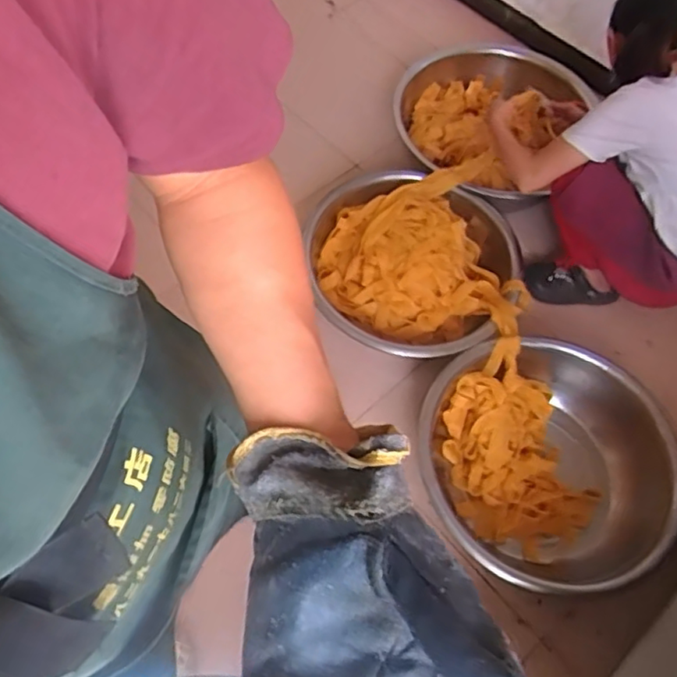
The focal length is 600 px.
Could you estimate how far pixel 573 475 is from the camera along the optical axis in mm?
1402

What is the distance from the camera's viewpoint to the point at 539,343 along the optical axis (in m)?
1.396

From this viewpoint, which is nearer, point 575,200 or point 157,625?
point 157,625

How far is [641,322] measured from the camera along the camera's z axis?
157.7cm

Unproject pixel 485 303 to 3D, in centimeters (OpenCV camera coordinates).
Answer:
(35.2, -8.5, 146.5)

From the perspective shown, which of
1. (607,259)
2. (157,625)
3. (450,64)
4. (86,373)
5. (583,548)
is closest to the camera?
(86,373)

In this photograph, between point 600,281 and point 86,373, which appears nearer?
point 86,373

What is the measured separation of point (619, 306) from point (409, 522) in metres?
1.446

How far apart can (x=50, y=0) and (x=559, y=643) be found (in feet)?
4.590

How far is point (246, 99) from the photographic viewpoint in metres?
0.311

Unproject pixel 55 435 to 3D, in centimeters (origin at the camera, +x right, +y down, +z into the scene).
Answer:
(-11.9, 4.1, 25.2)

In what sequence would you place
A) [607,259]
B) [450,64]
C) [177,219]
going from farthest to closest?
[450,64], [607,259], [177,219]

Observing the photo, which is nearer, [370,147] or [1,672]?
[1,672]

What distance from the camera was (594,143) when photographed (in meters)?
1.317

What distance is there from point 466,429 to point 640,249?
57.7 centimetres

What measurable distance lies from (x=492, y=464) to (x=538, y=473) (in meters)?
0.116

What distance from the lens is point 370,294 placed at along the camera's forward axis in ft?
4.826

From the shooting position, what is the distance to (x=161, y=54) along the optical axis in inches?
10.10

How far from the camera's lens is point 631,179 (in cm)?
135.1

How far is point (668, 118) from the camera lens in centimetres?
123.5

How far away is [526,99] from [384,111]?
44.6 cm

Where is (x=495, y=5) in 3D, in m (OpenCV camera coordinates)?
(0.514, -1.088, 1.951)

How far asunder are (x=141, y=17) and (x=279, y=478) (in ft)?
0.772
